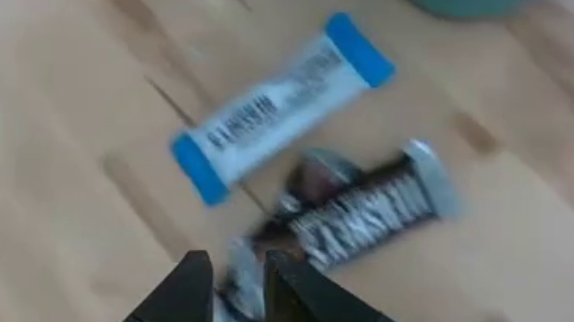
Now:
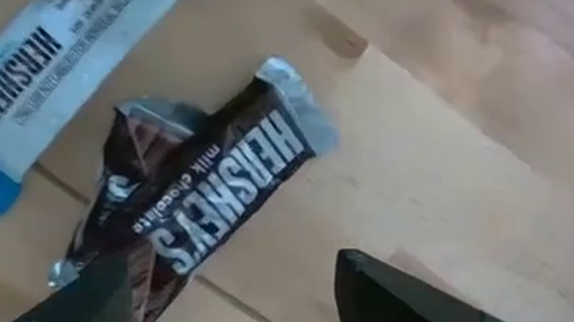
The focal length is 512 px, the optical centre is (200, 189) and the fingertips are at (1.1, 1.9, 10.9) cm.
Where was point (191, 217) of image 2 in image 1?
[333, 233]
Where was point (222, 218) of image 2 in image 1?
[355, 240]
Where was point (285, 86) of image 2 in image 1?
[424, 163]
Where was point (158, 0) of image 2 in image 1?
[347, 91]
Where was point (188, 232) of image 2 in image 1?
[328, 243]
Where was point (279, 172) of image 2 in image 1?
[405, 221]
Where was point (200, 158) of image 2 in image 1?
[348, 197]
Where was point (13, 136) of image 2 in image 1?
[233, 158]
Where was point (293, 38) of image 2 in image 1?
[439, 131]
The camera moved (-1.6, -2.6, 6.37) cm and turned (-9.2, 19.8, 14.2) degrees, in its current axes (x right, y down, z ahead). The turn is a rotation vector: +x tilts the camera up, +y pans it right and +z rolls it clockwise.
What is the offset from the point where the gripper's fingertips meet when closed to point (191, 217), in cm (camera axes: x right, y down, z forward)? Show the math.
Same point in image 1: (333, 233)
Lens distortion: small
With the camera's turn undone = (333, 233) rotated by (9.2, -19.8, -14.2) degrees = (151, 139)
Parallax in y = 139 - 217 = -78 px
Pixels from centre = 139 - 189 = -50 px
Depth = (focal length * move down - pixels from centre * move ahead) / parallax = (512 * (-2.6) - (-50) * 6.37) / (-78) = (-1331.2 - (-318.5)) / (-78) = -1012.7 / (-78) = 13.0 cm
Right of the camera = (x - centre x) * depth / focal length = (191 - 200) * 13.0 / 512 = -0.2 cm
Down from the camera = (y - centre y) * depth / focal length = (217 - 189) * 13.0 / 512 = 0.7 cm
Offset = (right, down, depth) - fingertips = (-0.2, 0.7, 13.0) - (1.1, 1.9, 10.9) = (-1.3, -1.2, 2.1) cm
Is that point where the fingertips would close? no
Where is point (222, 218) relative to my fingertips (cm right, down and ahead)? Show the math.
Same point in image 1: (355, 240)
Lens distortion: small
With the camera's turn undone = (355, 240) rotated by (9.2, -19.8, -14.2) degrees = (172, 141)
Parallax in y = 141 - 218 = -77 px
Pixels from centre = 141 - 189 = -48 px
Depth = (focal length * move down - pixels from centre * move ahead) / parallax = (512 * (-2.6) - (-48) * 6.37) / (-77) = (-1331.2 - (-305.76)) / (-77) = -1025.44 / (-77) = 13.3 cm
Right of the camera = (x - centre x) * depth / focal length = (222 - 200) * 13.3 / 512 = 0.6 cm
Down from the camera = (y - centre y) * depth / focal length = (218 - 189) * 13.3 / 512 = 0.8 cm
Offset = (right, down, depth) - fingertips = (0.6, 0.8, 13.3) - (1.1, 1.9, 10.9) = (-0.5, -1.1, 2.4) cm
Is that point where the fingertips would close? no
